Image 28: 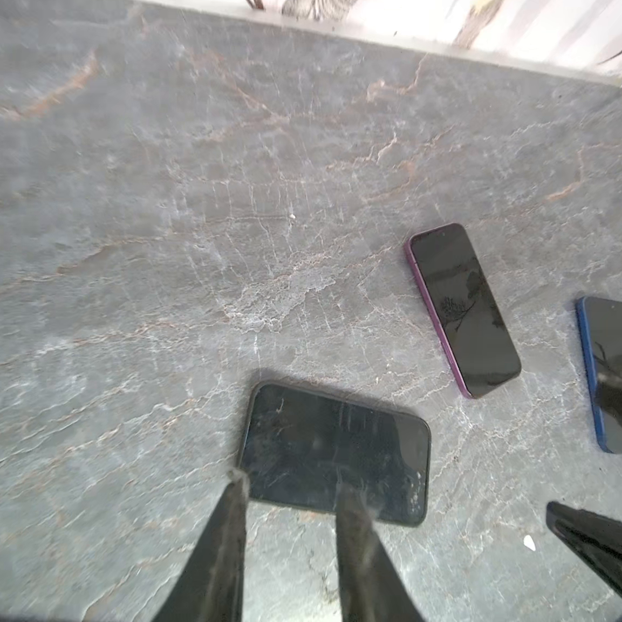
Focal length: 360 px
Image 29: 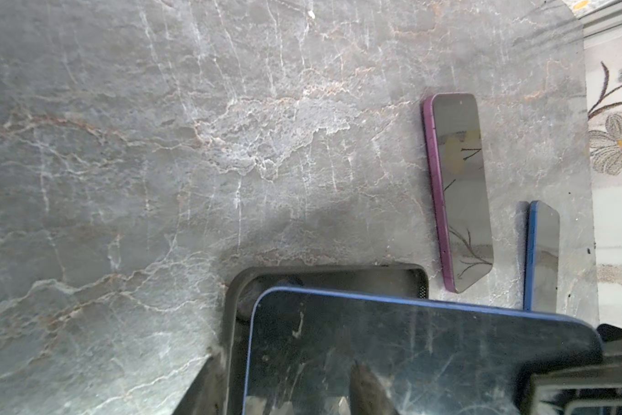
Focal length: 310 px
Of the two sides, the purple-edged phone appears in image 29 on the right.
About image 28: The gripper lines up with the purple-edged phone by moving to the right.
